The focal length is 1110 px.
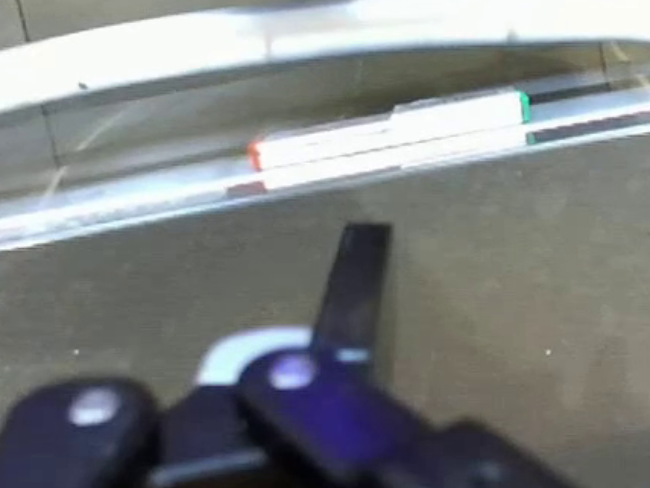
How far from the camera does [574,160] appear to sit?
343mm

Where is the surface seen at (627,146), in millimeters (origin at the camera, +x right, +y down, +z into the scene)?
(95, -30, 340)

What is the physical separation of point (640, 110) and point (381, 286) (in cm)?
23.9

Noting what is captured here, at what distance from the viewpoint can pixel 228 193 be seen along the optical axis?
368 millimetres

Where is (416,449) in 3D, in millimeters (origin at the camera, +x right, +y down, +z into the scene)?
(8, 17, 96)

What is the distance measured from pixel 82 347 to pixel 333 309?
25.6cm

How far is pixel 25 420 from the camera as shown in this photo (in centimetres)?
11.1

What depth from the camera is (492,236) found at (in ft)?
1.155

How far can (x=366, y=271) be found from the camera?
0.139m

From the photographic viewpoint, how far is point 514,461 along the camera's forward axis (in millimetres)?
94

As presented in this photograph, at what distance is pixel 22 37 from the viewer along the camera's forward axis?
4.150 feet

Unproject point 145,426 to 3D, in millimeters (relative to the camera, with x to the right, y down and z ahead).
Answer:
(-16, 17, 110)

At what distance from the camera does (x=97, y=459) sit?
104 mm

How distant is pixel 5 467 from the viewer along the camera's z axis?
0.343ft
